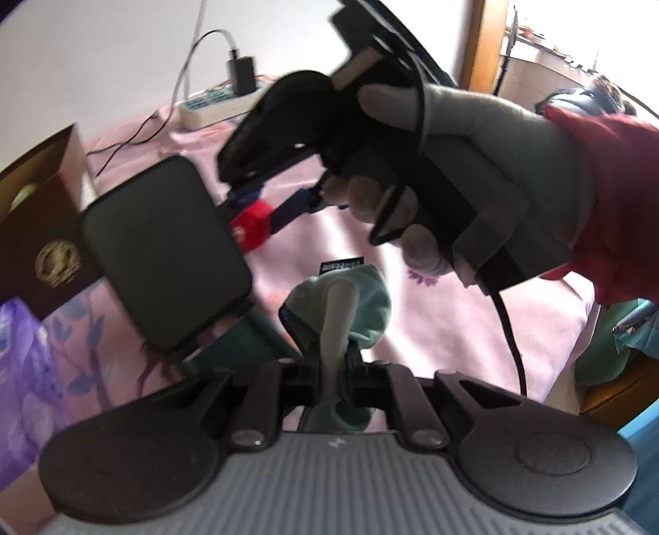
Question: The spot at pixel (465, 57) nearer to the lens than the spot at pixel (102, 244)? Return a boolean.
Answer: False

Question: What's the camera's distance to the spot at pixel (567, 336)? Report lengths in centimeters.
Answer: 20.2 cm

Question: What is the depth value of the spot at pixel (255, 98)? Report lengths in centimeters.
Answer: 44.8 cm

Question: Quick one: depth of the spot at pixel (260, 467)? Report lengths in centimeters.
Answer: 5.0 cm

